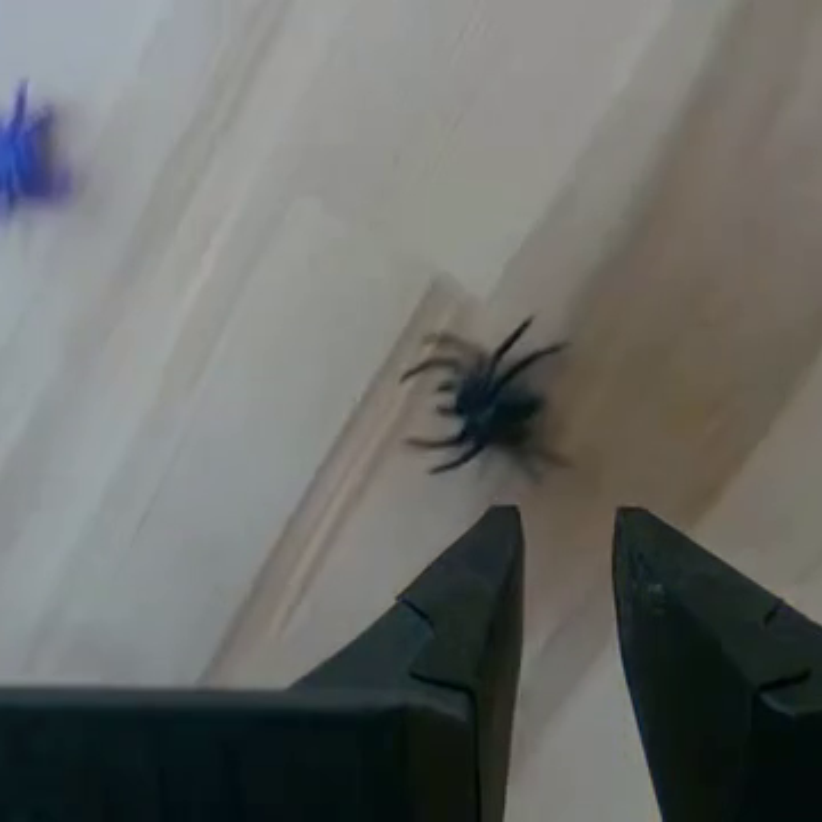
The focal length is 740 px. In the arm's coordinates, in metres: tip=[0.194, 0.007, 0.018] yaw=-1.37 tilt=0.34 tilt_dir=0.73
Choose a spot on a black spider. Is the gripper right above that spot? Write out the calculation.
Black spider: pixel (485, 407)
Spot straight below the gripper: (591, 508)
Gap right in the image ≈ -0.021 m
Gap up in the image ≈ 0.019 m
Image right, in the arm's axes = (cos(yaw), sin(yaw)) = (cos(-1.37), sin(-1.37)) = (0.199, -0.980)
Image up, in the arm's axes = (-sin(yaw), cos(yaw)) = (0.980, 0.199)
Move = gap right × image right + gap up × image up = -0.021 × (0.199, -0.980) + 0.019 × (0.980, 0.199) = (0.014, 0.024) m
New position = tip + move = (0.194, 0.007) + (0.014, 0.024) = (0.208, 0.031) m
Distance to move = √(0.014² + 0.024²) = 0.028 m
Lined up (within 0.02 m)? 0.028 ≥ 0.02, so no
